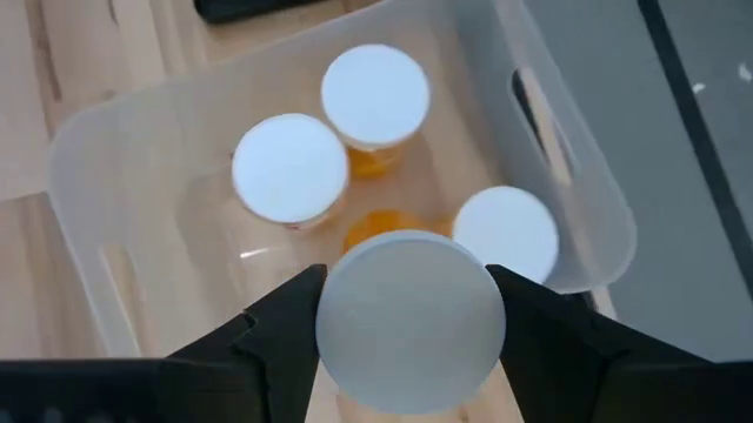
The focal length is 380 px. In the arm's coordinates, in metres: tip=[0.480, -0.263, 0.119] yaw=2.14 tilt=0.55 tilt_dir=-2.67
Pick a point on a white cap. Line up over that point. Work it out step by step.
White cap: at (408, 304)
Spot straight below the gripper: (413, 278)
Gap right in the image ≈ -0.005 m
Gap up in the image ≈ -0.006 m
Image right, in the arm's axes = (cos(yaw), sin(yaw)) = (cos(2.14), sin(2.14)) = (-0.539, 0.842)
Image up, in the arm's axes = (-sin(yaw), cos(yaw)) = (-0.842, -0.539)
Move = gap right × image right + gap up × image up = -0.005 × (-0.539, 0.842) + (-0.006) × (-0.842, -0.539) = (0.008, -0.001) m
Goal = tip + move = (0.480, -0.263) + (0.008, -0.001) = (0.488, -0.264) m
Distance to move = √(0.008² + (-0.001)²) = 0.008 m
Already lined up (within 0.02 m)? 0.008 < 0.02, so yes
